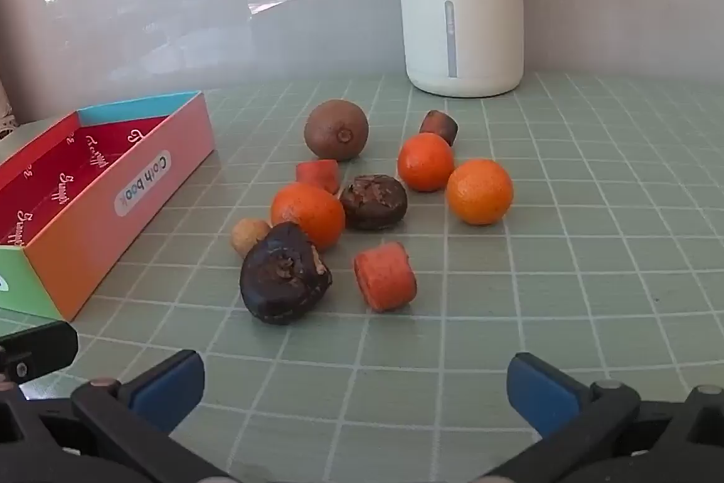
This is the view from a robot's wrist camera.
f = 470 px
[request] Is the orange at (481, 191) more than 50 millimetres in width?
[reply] No.
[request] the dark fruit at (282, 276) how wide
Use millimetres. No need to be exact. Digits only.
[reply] 44
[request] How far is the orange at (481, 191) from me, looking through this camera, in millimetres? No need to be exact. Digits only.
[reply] 251
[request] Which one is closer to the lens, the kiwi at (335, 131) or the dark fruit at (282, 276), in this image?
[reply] dark fruit
